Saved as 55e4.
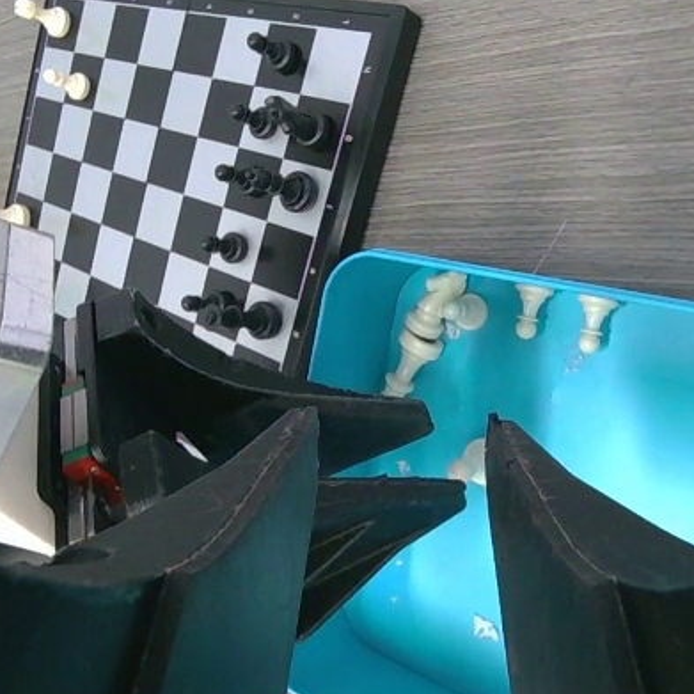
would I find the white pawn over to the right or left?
Left.
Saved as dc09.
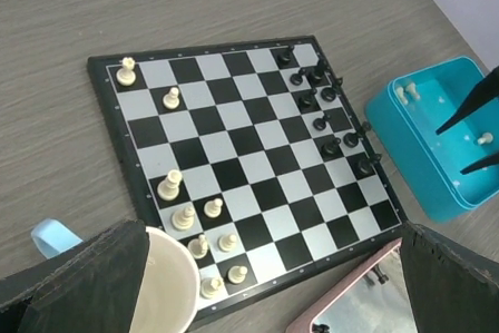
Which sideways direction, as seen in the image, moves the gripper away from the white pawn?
Right.
